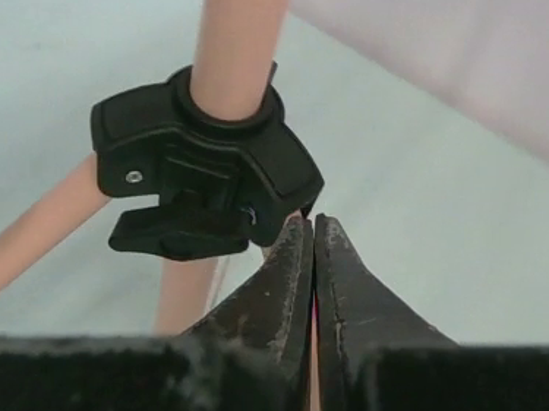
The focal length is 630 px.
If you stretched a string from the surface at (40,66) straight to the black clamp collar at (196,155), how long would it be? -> approximately 16 inches
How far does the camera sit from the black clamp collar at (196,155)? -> approximately 6 inches
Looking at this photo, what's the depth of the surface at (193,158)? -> approximately 6 inches
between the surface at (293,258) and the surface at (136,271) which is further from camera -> the surface at (136,271)
